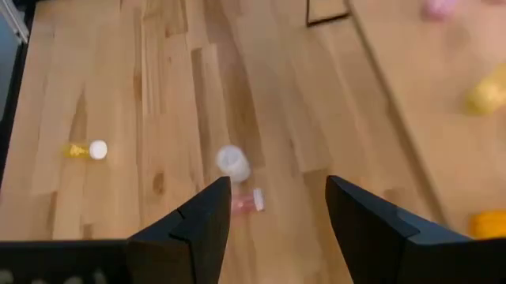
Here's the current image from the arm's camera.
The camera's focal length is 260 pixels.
How far do I need to slide sideways to line up with the white cap at column 97, row 146?
A) left: 0.247m
B) right: 0.247m

A

How distant is the pale yellow bottle at column 487, row 95 from the gripper fingertips?
A) 0.198m
B) 0.131m

A

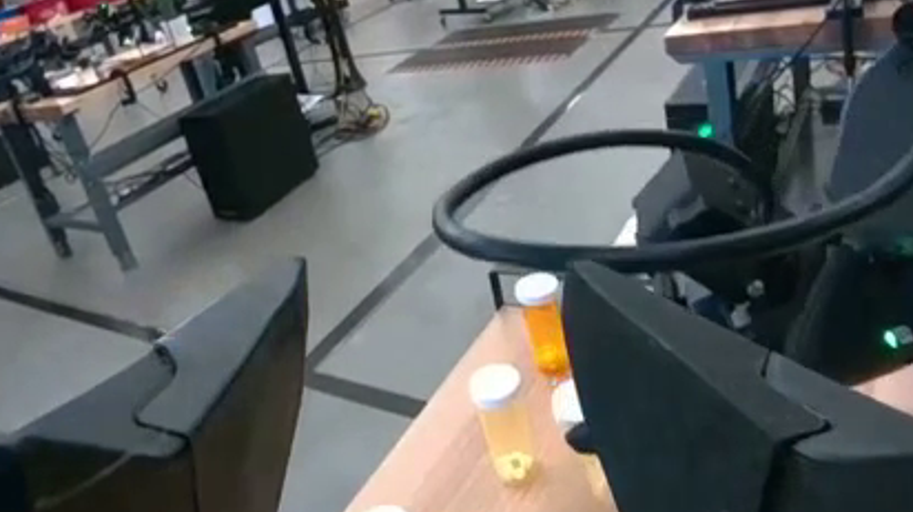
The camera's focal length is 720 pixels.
How far do I need to slide sideways to line up with the pale yellow bottle at column 495, row 384?
A) left: 0.047m
B) right: 0.047m

B

